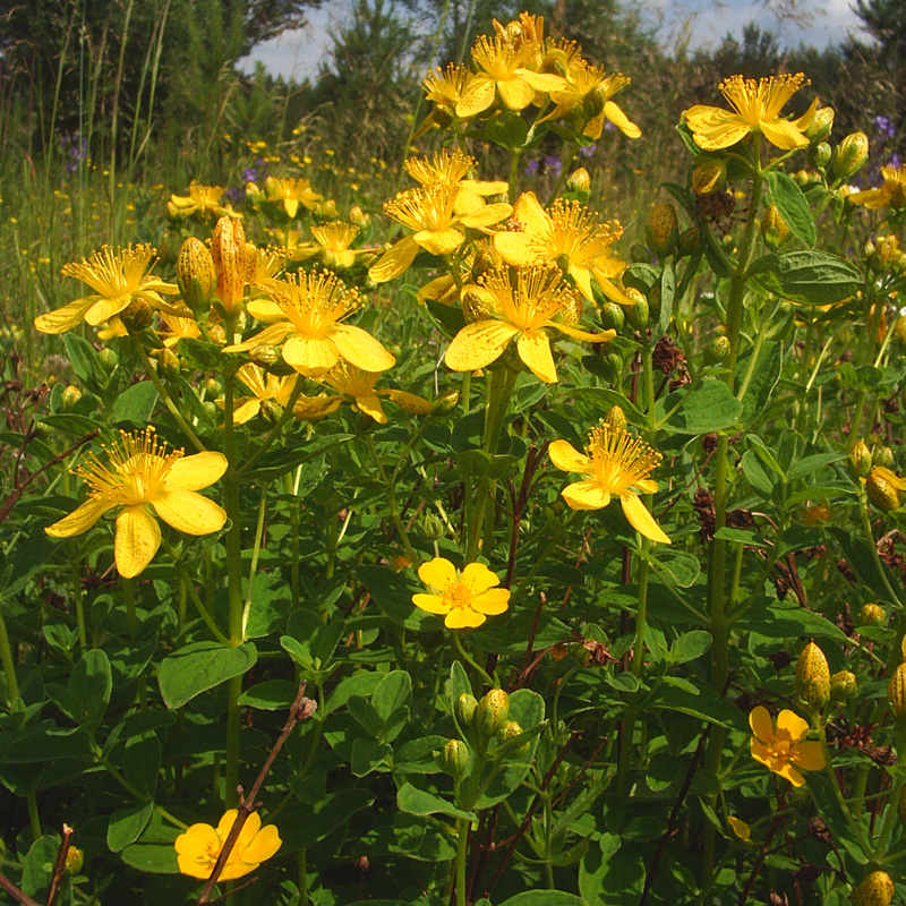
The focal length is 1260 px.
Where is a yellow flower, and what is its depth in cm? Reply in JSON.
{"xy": [146, 489], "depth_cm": 18.0}
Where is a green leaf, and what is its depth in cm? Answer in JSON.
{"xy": [808, 276], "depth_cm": 19.4}
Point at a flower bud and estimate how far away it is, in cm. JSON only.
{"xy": [229, 262], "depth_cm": 18.6}
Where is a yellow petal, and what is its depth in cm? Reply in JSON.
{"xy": [189, 512], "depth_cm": 17.7}
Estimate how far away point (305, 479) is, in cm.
23.1
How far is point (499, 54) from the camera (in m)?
0.214
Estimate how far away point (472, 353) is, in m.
0.181
